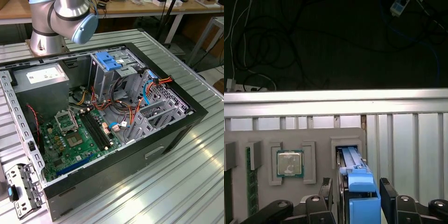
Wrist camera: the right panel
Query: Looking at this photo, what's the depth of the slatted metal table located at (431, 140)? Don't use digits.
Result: Two hundred seventy-four millimetres.
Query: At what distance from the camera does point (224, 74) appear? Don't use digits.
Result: One thousand one hundred twenty-four millimetres.
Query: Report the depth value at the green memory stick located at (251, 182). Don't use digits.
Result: Two hundred fifty millimetres.
